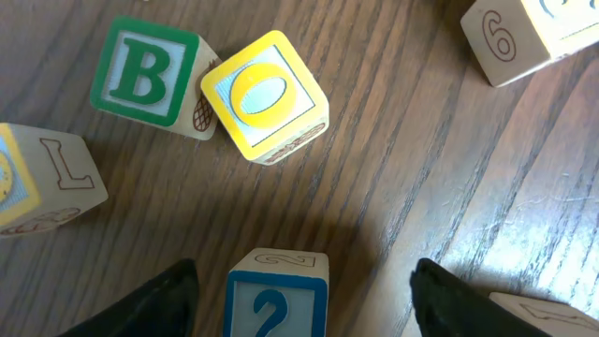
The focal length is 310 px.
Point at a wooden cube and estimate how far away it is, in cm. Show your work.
Pixel: (156, 59)
Opposite edges: (149, 124), (175, 28)
Span in pixels = √((175 - 149)² + (124 - 28)²) = 99 px
True span ≈ 3.0 cm
Depth = focal length · true span / span in pixels = 310 · 3.0 / 99 = 9.4 cm
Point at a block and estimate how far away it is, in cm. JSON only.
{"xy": [52, 188], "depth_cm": 9.9}
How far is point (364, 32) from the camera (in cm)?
11.8
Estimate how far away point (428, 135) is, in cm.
11.4
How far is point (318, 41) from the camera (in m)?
0.12
